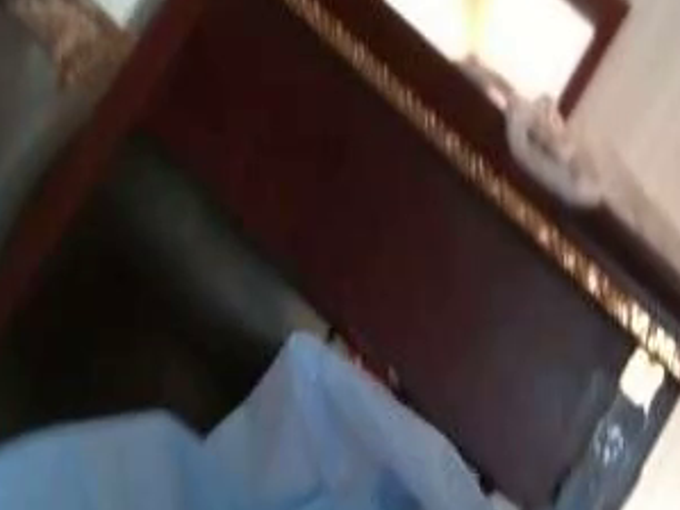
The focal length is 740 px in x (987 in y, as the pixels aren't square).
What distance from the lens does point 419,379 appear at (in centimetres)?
53.4

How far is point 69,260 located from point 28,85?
61.6 cm

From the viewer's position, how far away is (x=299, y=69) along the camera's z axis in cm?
59.2

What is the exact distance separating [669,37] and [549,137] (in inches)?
92.27

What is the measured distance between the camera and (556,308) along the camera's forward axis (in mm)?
526

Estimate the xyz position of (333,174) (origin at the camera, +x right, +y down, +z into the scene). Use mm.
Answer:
(-3, -46, 573)

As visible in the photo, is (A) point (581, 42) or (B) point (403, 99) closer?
(B) point (403, 99)

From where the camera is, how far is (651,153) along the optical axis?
250.5 cm

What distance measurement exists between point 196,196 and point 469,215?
0.699ft

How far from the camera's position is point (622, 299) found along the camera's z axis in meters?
0.515

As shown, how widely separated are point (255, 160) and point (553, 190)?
8.91 inches

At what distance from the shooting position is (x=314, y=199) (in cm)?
57.1

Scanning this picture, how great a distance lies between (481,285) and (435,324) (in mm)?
40

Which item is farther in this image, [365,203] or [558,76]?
[558,76]

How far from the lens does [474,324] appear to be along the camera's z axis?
1.751 feet

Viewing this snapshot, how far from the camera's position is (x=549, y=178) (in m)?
0.515

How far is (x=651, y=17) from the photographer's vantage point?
258.3cm

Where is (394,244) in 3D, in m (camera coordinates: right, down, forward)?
(0.043, -0.006, 0.554)

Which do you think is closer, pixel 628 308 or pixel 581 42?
pixel 628 308

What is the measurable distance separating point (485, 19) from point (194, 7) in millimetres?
2307

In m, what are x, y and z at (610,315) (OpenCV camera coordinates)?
(0.198, 0.033, 0.519)
